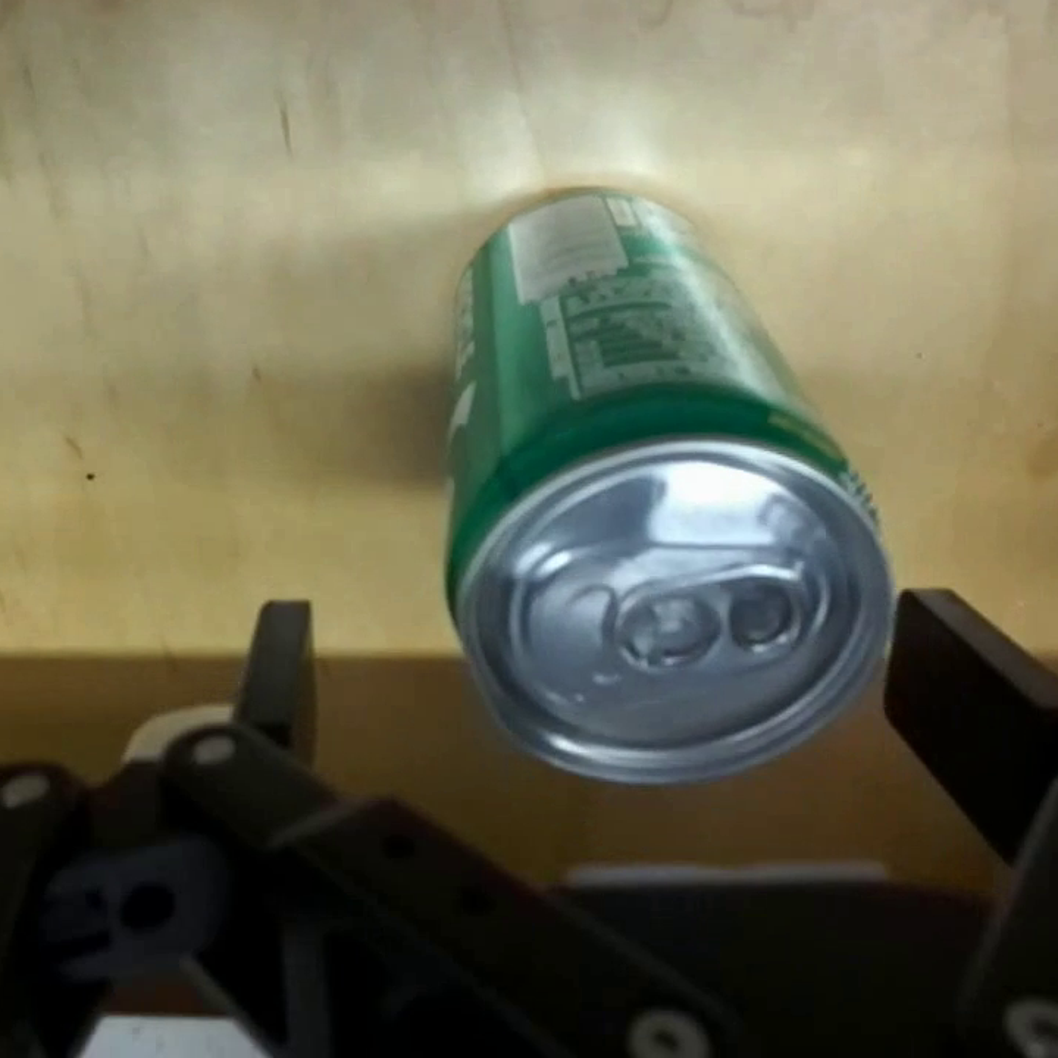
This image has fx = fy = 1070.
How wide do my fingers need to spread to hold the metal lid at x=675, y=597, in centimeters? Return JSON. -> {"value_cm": 5.2}
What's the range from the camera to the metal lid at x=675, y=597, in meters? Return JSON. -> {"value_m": 0.133}
